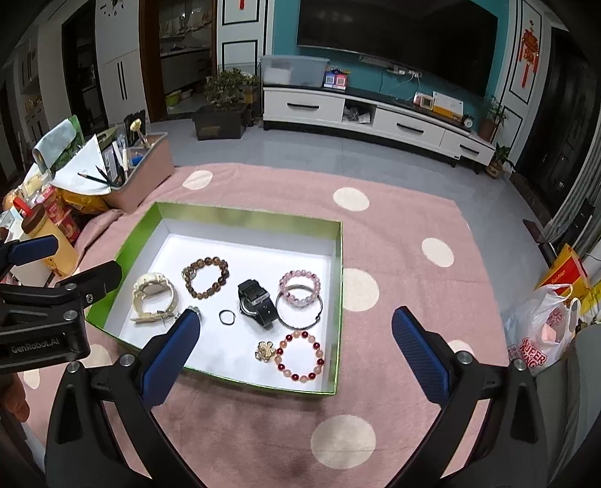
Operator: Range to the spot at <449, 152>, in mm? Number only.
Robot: 1523
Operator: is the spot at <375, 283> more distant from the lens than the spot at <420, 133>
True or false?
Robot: false
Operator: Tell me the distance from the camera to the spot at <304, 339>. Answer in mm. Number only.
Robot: 254
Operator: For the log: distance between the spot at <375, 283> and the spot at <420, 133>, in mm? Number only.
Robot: 1704
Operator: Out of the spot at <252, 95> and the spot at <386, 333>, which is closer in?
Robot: spot at <386, 333>
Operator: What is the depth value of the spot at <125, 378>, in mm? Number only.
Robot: 50
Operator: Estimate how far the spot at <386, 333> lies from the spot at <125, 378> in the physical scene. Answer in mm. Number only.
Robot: 283
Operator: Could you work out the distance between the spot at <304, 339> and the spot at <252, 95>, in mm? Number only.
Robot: 1881
